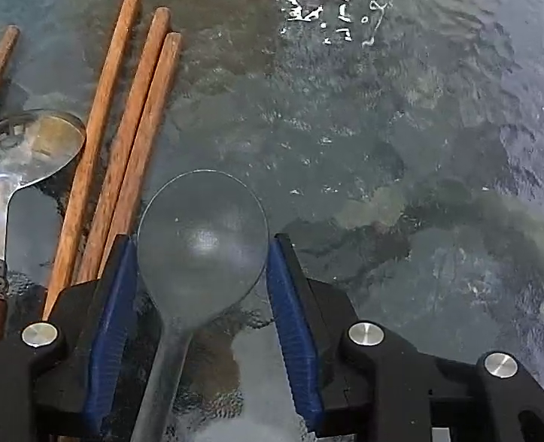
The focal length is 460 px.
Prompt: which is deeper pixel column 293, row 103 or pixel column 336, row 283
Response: Pixel column 293, row 103.

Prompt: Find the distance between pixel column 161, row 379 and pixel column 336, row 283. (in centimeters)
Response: It's about 6.2cm.

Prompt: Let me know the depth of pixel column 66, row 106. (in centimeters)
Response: Approximately 16.9cm.

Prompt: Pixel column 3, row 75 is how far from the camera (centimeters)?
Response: It's 17.2cm away.

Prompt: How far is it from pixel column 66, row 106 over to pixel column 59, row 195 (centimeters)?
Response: Approximately 4.3cm.

